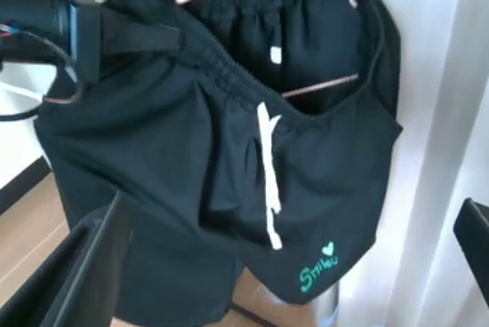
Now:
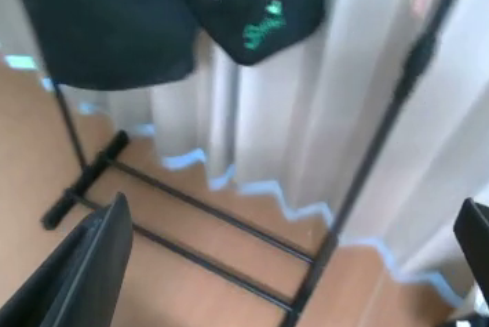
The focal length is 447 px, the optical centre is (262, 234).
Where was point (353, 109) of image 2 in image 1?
[472, 272]
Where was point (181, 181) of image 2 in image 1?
[288, 320]
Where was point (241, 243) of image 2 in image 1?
out of view
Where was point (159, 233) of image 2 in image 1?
out of view
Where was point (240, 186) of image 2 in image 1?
out of view
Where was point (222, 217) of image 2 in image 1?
out of view
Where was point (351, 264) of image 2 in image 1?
out of view
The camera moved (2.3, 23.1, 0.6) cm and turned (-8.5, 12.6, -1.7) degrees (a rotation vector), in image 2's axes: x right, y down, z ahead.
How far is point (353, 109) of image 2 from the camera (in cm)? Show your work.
In image 1: (472, 272)
Lens distortion: small
Corrected for the turn = (472, 272) rotated by (8.5, -12.6, 1.7) degrees = (361, 209)
Shift in y = 209 - 109 = 100 px
Pixels from centre = 209 - 234 = -25 px
Depth = (focal length * move down - pixels from centre * move ahead) / shift = (447 * 23.1 - (-25) * 0.6) / 100 = (10325.7 - (-15)) / 100 = 10340.7 / 100 = 103.4 cm
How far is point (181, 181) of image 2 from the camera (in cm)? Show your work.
In image 1: (288, 320)
Lens distortion: small
Corrected for the turn = (288, 320) rotated by (8.5, -12.6, 1.7) degrees = (188, 252)
Shift in y = 252 - 181 = 71 px
Pixels from centre = 252 - 234 = 18 px
Depth = (focal length * move down - pixels from centre * move ahead) / shift = (447 * 23.1 - 18 * 0.6) / 71 = (10325.7 - 10.8) / 71 = 10314.9 / 71 = 145.3 cm
